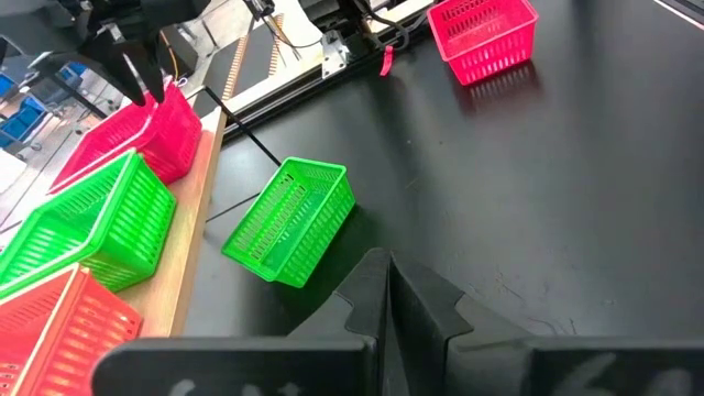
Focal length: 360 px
Which one is closer up, pixel column 514, row 333 or pixel column 550, row 55?
=> Pixel column 514, row 333 is nearer.
Now find how far pixel column 404, row 299 is from pixel column 558, row 221.
=> Approximately 0.351 metres.
depth check: pixel column 558, row 221 vs pixel column 404, row 299, which is farther
=> Pixel column 558, row 221 lies farther out.
Could you estimate how far pixel column 567, row 118 is from the camera?
=> That's 0.440 metres.
How far from the camera would you say pixel column 360, row 112 is?
=> Maybe 0.659 metres.
